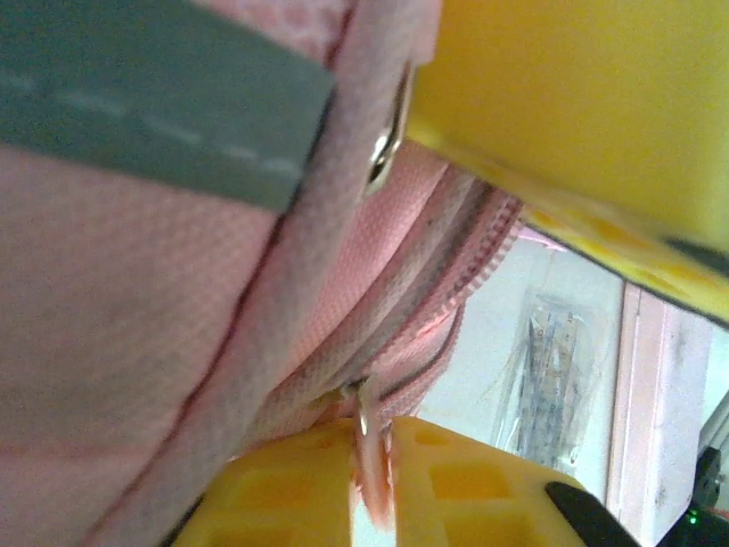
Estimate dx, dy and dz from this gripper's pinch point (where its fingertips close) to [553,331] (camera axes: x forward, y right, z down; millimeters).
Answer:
(147, 99, -4)

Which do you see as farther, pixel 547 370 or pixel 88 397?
pixel 547 370

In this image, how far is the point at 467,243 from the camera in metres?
0.082

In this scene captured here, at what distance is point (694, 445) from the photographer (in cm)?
32.5

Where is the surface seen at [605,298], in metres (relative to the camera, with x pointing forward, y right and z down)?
(0.271, 0.146, 0.015)

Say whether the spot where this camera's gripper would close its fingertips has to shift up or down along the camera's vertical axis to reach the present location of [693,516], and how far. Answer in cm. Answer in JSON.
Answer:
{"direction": "down", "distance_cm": 19.2}

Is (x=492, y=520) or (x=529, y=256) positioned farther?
(x=529, y=256)

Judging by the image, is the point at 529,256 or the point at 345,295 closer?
the point at 345,295

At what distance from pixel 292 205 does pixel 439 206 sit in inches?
1.22

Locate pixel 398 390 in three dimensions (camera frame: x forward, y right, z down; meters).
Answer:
(0.096, 0.007, 0.025)

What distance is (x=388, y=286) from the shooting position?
0.077 m

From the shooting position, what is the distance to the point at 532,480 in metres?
0.065

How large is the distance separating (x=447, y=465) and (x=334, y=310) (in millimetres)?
31

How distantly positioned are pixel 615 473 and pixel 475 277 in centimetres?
30.0

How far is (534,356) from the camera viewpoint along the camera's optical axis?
0.763 feet

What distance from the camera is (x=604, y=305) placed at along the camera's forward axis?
27.1 cm

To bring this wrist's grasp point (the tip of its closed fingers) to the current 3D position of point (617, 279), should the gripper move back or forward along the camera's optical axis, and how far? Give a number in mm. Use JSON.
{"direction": "forward", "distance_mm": 183}

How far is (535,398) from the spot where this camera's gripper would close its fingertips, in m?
0.174

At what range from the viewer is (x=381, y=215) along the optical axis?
0.227ft

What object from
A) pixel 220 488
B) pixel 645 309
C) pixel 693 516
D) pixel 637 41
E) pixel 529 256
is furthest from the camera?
pixel 693 516

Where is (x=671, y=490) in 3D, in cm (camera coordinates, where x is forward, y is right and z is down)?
(31.0, 21.4, 15.2)

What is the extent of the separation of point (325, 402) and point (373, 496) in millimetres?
20

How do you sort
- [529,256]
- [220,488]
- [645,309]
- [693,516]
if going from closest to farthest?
[220,488], [529,256], [645,309], [693,516]

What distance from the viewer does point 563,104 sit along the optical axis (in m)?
0.044

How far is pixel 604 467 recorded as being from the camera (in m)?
0.306

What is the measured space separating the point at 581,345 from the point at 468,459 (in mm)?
219

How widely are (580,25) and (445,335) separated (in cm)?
7.1
